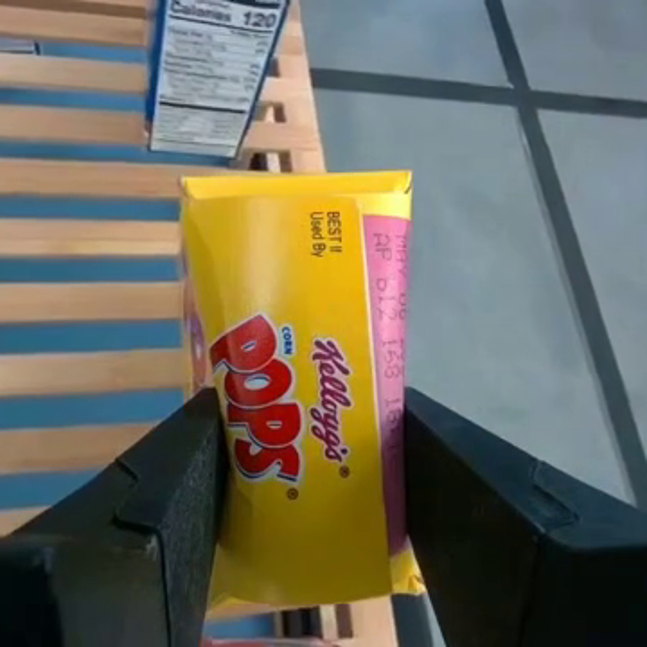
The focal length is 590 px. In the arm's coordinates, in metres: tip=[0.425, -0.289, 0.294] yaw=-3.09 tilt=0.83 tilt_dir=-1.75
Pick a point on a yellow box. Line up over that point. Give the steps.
Yellow box: pixel (295, 324)
Spot straight below the gripper: (322, 420)
Error right in the image ≈ -0.012 m
Error up in the image ≈ 0.009 m
Image right, in the arm's axes = (cos(yaw), sin(yaw)) = (cos(-3.09), sin(-3.09)) = (-0.999, -0.052)
Image up, in the arm's axes = (-sin(yaw), cos(yaw)) = (0.052, -0.999)
Move = error right × image right + error up × image up = -0.012 × (-0.999, -0.052) + 0.009 × (0.052, -0.999) = (0.012, -0.008) m
New position = tip + move = (0.425, -0.289) + (0.012, -0.008) = (0.437, -0.297) m
Length of the move = √(0.012² + (-0.008)²) = 0.014 m
Lined up before moving (within 0.02 m)? 0.014 < 0.02, so yes
